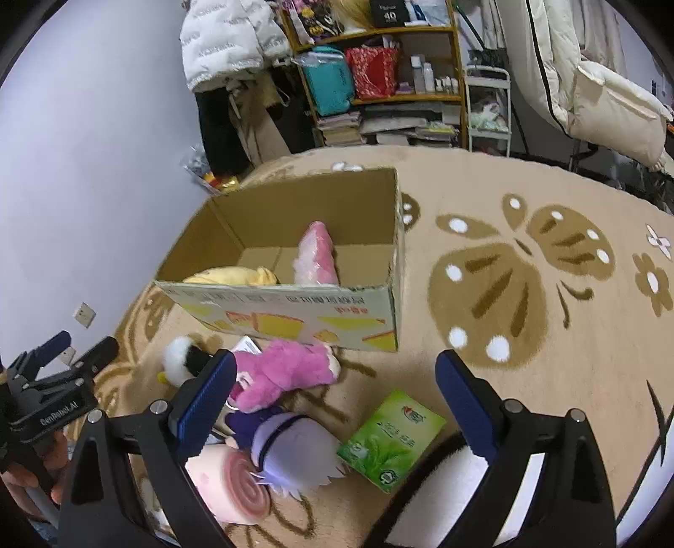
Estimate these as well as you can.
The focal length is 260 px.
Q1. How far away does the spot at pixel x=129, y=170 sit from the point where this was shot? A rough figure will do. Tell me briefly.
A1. The spot at pixel x=129, y=170 sits 81 cm from the camera.

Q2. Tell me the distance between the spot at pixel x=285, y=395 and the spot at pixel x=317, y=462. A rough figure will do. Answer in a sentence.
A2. The distance of the spot at pixel x=285, y=395 from the spot at pixel x=317, y=462 is about 9 cm.

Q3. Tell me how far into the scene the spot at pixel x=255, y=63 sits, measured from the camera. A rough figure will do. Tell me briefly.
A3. The depth of the spot at pixel x=255, y=63 is 67 cm.

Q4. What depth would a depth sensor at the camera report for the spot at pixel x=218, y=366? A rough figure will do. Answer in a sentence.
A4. From the viewpoint of this photo, the spot at pixel x=218, y=366 is 9 cm away.

